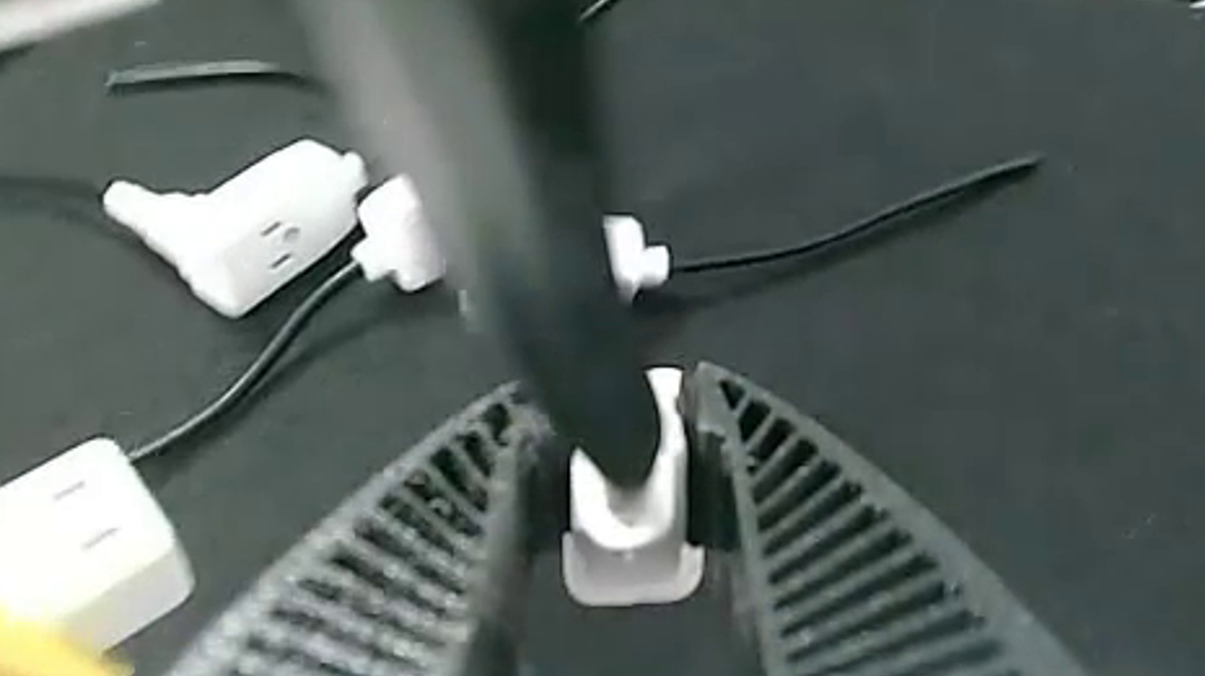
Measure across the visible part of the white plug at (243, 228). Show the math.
Actual span ≈ 3.4 cm
Endpoints: (233, 179), (260, 301)
Span in pixels = √((260 - 233)² + (301 - 179)²) = 125 px
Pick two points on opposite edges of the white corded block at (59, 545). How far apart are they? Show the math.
Actual span ≈ 3.6 cm
Endpoints: (18, 477), (117, 642)
Span in pixels = √((117 - 18)² + (642 - 477)²) = 192 px
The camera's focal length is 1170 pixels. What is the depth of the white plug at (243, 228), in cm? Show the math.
Depth = focal length × actual span / span in pixels = 1170 × 3.4 / 125 = 31.8 cm
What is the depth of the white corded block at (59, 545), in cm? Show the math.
Depth = focal length × actual span / span in pixels = 1170 × 3.6 / 192 = 21.9 cm
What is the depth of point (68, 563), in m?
0.207
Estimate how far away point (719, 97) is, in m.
0.375
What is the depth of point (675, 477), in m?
0.117
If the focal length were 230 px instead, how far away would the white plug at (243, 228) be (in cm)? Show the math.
Depth = focal length × actual span / span in pixels = 230 × 3.4 / 125 = 6.3 cm
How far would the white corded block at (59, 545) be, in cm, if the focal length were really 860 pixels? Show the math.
Depth = focal length × actual span / span in pixels = 860 × 3.6 / 192 = 16.1 cm
